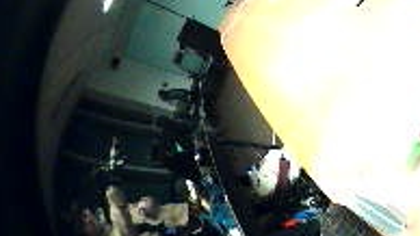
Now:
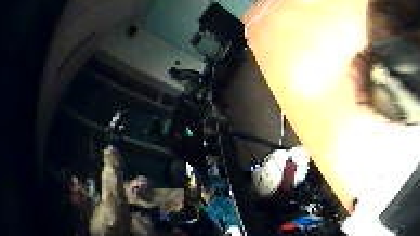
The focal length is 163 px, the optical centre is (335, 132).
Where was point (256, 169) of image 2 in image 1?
[253, 173]
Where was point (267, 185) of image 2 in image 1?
[265, 186]
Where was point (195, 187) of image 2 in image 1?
[196, 199]
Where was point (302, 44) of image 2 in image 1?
[271, 44]
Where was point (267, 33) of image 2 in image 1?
[242, 40]
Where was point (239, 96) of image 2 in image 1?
[229, 105]
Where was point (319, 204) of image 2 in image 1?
[317, 196]
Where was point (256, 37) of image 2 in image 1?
[232, 47]
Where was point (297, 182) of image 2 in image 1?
[293, 179]
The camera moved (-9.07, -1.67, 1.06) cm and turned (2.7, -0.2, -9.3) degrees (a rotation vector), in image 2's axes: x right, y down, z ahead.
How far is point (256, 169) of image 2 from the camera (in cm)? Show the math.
In image 1: (253, 173)
Lens distortion: too large to triangulate
Depth ≈ 128.7 cm
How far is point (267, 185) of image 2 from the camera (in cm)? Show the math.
In image 1: (265, 186)
Lens distortion: too large to triangulate
Depth ≈ 118.4 cm
